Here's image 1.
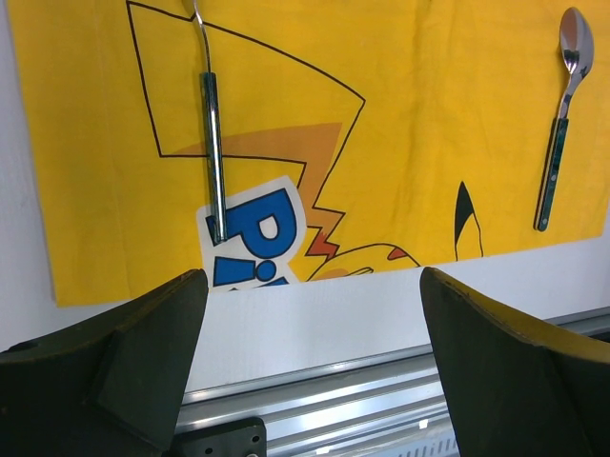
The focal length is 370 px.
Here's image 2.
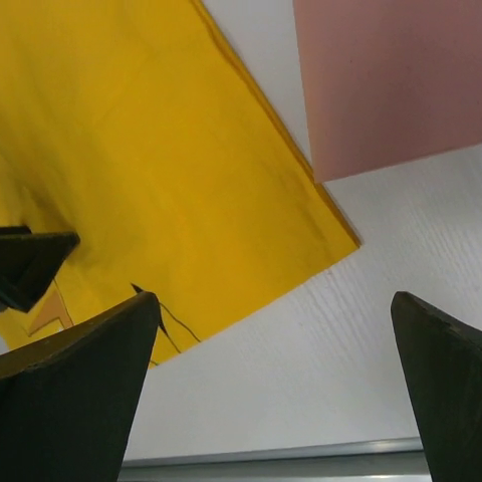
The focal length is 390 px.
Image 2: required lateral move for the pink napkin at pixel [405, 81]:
Right
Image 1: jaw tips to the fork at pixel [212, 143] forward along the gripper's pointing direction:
125 mm
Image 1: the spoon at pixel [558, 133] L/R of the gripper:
Right
